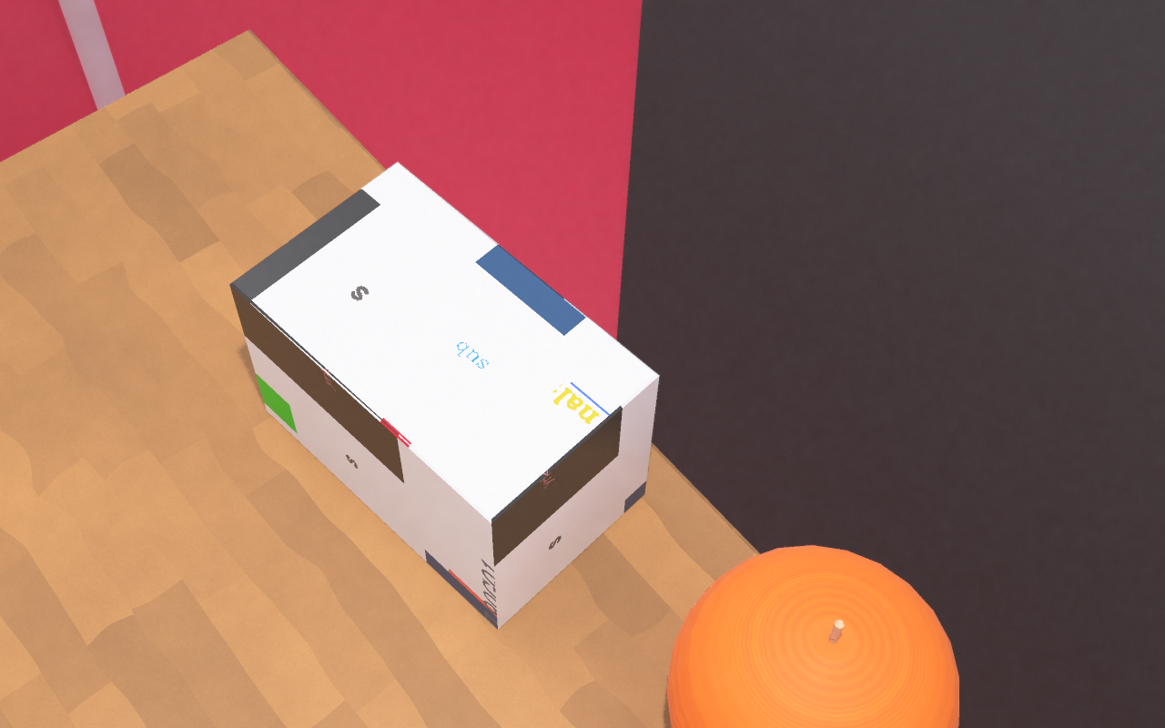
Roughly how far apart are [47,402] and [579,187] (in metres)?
1.040

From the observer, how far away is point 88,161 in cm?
59.2

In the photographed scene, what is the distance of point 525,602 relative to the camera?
495mm

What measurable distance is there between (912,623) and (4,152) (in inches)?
52.88

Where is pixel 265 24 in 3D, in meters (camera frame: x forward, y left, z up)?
(1.650, 0.342, 0.366)

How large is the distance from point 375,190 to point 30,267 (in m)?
0.158

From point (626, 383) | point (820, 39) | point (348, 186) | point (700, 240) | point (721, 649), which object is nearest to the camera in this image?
point (721, 649)

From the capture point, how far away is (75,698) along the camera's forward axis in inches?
18.76

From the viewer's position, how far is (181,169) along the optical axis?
1.938 feet

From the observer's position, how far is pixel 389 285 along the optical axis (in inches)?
18.49

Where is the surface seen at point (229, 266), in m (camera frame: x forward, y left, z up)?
(0.567, 0.130, 0.036)

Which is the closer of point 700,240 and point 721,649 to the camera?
point 721,649

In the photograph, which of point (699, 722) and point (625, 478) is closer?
point (699, 722)

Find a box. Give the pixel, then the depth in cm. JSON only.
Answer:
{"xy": [449, 389], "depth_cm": 45.0}

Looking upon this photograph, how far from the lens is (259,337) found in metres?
0.481

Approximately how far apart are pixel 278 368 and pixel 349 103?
3.761 ft

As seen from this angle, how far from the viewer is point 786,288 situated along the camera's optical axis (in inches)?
34.65

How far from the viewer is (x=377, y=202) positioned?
487 millimetres
